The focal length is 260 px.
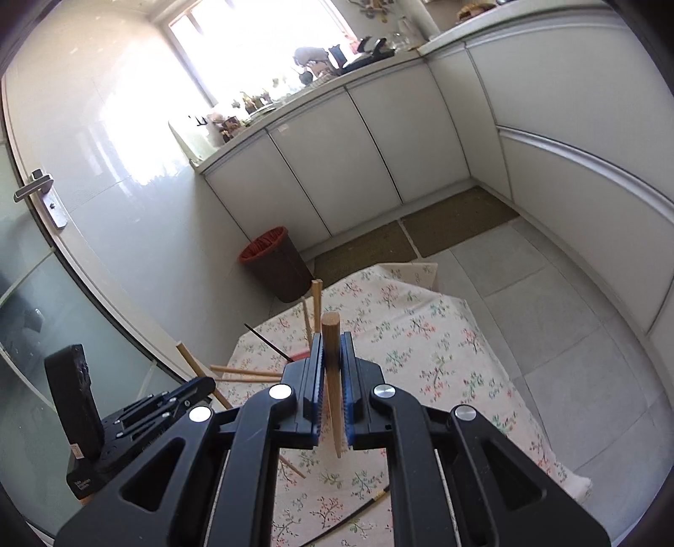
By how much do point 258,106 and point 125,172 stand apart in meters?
1.081

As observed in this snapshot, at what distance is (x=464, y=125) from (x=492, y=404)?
3.588ft

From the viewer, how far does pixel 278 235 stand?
4.063 feet

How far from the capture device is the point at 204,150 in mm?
1144

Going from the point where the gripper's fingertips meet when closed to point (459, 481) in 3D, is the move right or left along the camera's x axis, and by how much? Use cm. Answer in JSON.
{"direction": "right", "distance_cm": 3.1}

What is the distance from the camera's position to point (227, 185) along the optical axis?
1152 mm

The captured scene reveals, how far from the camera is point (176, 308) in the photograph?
0.738 meters

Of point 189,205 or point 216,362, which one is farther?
point 189,205

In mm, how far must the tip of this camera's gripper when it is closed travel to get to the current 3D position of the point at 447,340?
344

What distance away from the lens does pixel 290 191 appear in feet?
3.895

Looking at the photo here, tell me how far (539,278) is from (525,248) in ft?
0.523

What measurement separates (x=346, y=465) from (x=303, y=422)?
352 mm

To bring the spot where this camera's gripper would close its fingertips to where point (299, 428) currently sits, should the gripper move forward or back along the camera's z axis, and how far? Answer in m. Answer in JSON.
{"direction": "back", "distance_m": 0.065}

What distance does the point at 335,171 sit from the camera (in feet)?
3.721

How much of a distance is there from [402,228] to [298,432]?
4.127ft

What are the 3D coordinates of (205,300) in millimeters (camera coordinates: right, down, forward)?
(-473, 81, 887)

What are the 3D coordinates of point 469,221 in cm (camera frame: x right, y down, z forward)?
(60.5, -25.3, 101.4)

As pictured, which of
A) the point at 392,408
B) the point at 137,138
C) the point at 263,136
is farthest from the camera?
the point at 263,136

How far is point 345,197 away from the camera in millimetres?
1216

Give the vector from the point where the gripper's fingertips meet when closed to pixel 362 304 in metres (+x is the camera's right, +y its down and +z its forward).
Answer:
(0.064, 0.021, 0.447)

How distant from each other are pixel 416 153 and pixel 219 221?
0.988 m

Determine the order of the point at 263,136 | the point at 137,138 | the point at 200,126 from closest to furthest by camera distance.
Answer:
the point at 137,138 < the point at 263,136 < the point at 200,126

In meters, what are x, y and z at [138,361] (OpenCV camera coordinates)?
(-0.445, 0.190, 0.450)

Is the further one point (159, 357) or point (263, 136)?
point (263, 136)

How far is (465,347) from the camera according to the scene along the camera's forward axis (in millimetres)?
374

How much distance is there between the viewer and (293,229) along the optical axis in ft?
4.306
